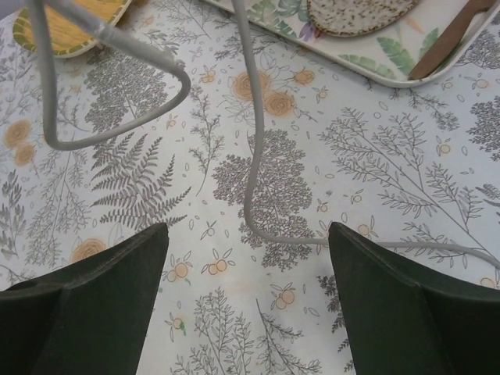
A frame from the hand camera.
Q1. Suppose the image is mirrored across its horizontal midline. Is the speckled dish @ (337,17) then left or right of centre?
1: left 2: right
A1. 2

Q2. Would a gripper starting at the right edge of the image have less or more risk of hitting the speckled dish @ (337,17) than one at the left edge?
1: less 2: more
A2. 2

